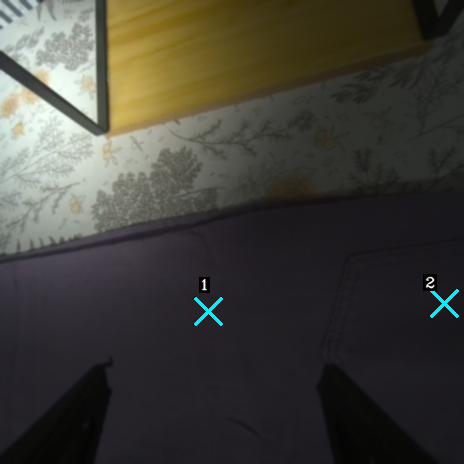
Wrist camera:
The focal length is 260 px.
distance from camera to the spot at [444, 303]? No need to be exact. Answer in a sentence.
The spot at [444, 303] sits 17 cm from the camera.
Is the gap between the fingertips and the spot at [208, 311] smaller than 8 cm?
No
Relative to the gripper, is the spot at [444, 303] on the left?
No
